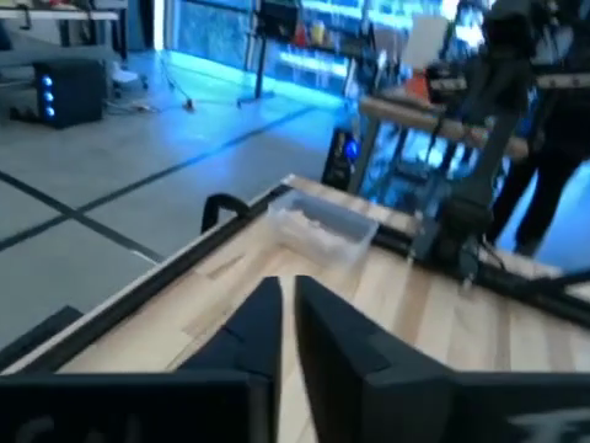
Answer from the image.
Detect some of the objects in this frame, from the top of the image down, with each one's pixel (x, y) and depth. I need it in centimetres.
black computer tower: [69, 92], 321.8 cm
black computer tower: [343, 150], 282.5 cm
clear plastic container: [327, 233], 72.0 cm

